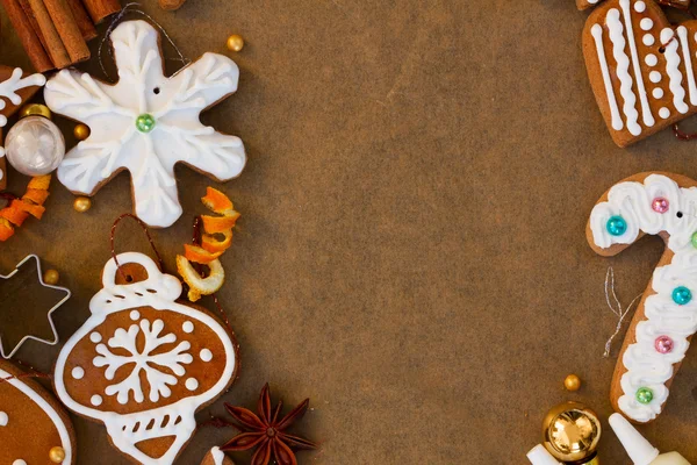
The span of the white icing stripe at pixel x=623, y=71 along its longest direction is 4.8 cm.
The gingerbread cookie at pixel x=146, y=123 measures 7.5 cm across.
The object referred to as the dried orange peel at pixel x=209, y=247 is roughly 4.1 cm long.
From the image, the width of the dried orange peel at pixel x=209, y=247 is estimated at 1.5 cm.
